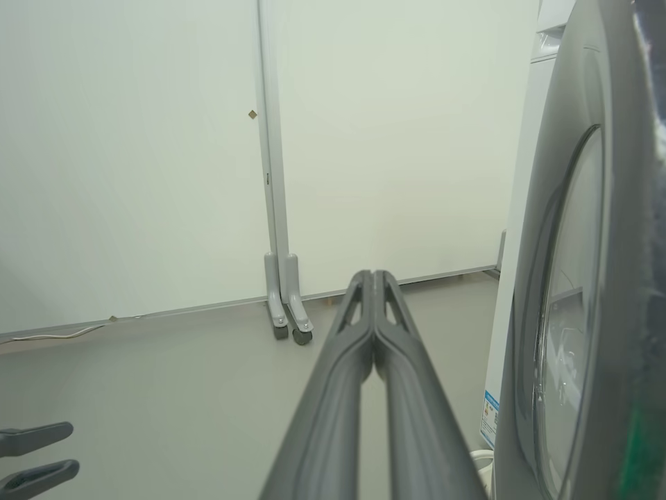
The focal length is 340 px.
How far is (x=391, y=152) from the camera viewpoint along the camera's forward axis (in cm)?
107.6

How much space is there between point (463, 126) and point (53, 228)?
1.242 metres

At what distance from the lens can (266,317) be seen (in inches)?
46.72

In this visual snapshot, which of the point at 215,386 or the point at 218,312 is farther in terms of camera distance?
the point at 218,312

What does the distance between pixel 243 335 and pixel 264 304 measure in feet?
0.633

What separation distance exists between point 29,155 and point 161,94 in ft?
1.184

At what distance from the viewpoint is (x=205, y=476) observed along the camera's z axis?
0.632 m

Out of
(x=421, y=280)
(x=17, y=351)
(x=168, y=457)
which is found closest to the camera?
(x=168, y=457)

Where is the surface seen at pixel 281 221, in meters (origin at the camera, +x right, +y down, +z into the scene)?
(-0.160, -0.087, 1.084)

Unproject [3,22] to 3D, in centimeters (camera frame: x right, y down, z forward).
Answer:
(-74.7, -51.5, 77.3)

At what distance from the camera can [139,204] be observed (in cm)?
99.3

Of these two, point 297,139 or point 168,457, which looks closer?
point 168,457

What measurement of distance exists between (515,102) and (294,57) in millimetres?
729

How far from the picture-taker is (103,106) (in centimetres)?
88.6

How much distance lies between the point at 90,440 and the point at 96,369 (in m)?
0.277

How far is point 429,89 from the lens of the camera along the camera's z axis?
1.024 metres

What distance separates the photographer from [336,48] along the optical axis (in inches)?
36.79

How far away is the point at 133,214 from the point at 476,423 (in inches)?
40.37

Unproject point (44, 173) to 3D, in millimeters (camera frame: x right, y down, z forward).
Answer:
(-742, -196, 911)

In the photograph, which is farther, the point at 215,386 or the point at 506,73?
the point at 506,73

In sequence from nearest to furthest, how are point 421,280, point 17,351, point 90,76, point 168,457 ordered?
point 168,457, point 90,76, point 17,351, point 421,280

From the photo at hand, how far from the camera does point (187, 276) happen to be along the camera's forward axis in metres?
1.100

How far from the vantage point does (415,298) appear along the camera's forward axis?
1.241m
